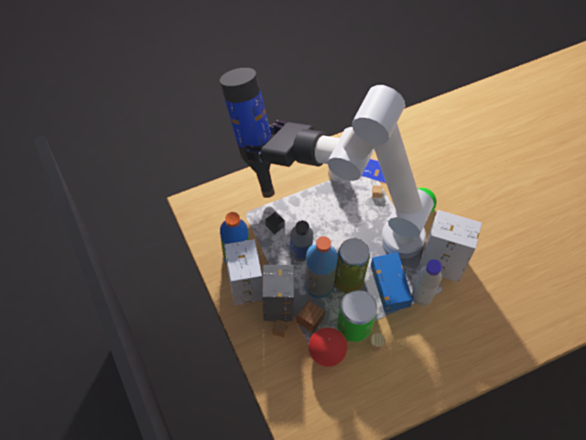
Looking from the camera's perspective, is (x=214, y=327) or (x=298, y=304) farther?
(x=214, y=327)

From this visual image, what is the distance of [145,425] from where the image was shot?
119.8cm

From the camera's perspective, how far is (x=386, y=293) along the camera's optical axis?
1.647m

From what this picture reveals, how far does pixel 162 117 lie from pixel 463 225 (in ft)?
4.566

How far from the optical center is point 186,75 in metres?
2.762

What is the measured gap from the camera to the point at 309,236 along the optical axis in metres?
1.652

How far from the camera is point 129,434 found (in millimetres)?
2149

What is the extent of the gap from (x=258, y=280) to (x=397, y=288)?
0.993 feet

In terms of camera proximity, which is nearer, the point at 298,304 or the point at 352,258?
the point at 352,258

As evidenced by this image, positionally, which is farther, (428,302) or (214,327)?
(214,327)

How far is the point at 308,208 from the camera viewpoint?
70.53 inches

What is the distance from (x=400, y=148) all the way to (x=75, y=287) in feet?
4.225

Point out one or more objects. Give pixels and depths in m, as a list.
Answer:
- box (244, 272): 1.571 m

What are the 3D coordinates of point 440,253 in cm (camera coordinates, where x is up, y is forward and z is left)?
(-7.0, 162.6, -31.0)

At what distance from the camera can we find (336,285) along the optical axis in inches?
66.27

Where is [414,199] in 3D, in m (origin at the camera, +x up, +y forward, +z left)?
(0.042, 1.579, -0.247)

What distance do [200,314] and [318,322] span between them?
0.776m

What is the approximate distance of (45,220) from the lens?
246.9 cm
